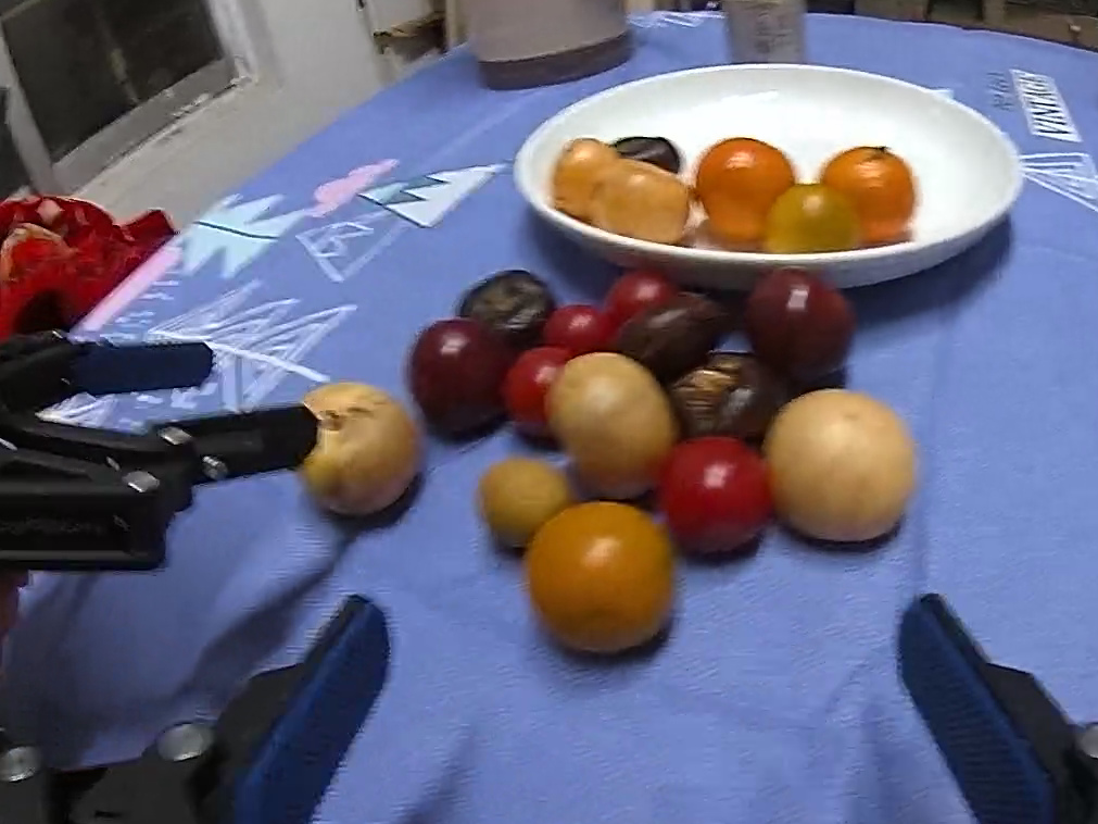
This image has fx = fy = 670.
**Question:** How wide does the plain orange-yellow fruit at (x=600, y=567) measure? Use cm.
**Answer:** 3.6

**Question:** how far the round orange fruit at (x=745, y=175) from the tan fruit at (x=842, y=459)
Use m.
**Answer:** 0.147

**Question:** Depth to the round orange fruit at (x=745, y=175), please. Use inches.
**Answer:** 10.4

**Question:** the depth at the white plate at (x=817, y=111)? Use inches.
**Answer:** 15.3

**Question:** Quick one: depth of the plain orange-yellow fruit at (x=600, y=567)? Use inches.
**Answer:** 6.1

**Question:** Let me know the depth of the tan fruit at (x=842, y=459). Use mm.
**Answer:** 172

